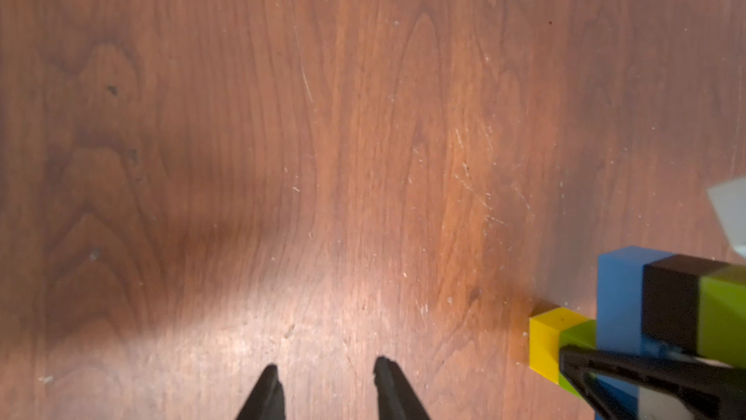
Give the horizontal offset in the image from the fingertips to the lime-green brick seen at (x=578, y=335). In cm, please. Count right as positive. +13.7
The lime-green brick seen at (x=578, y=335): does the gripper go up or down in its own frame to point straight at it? down
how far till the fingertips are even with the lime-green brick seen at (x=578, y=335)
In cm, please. 6.7
